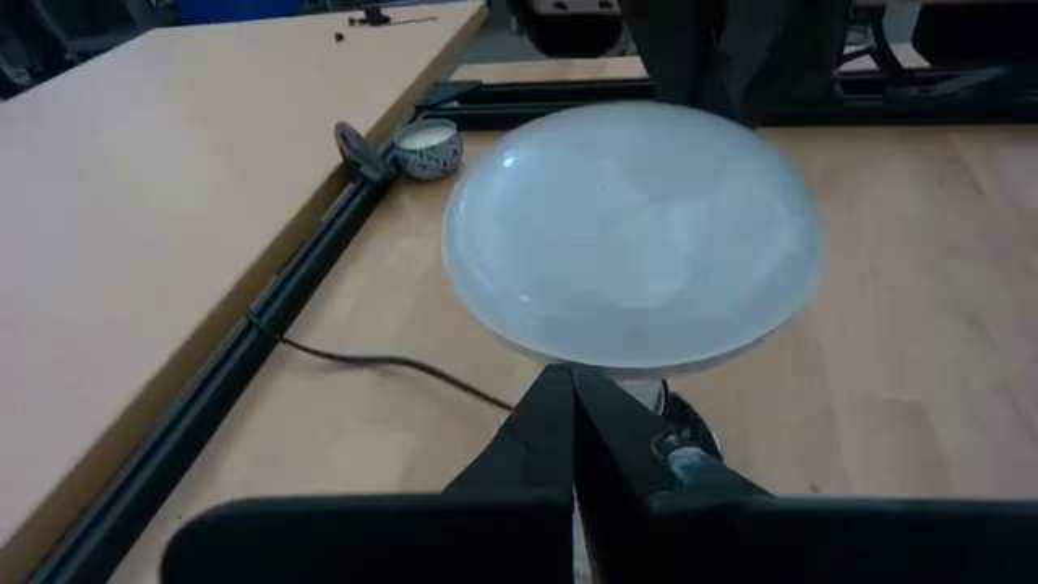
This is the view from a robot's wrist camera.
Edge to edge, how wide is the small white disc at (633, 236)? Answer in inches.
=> Maybe 3.9 in.
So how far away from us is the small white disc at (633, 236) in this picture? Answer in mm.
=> Roughly 133 mm from the viewpoint.
